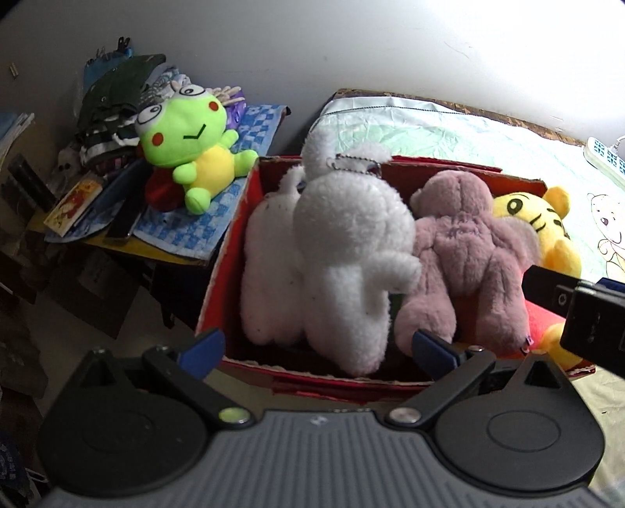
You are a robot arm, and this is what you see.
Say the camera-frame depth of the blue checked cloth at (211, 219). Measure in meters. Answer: Approximately 0.42m
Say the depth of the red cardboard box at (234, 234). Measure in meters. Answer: Approximately 0.22m
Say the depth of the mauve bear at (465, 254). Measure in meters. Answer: Approximately 0.18m
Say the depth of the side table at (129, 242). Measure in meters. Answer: Approximately 0.42m
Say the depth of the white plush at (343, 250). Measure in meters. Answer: Approximately 0.17m
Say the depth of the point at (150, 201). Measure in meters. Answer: Approximately 0.41m
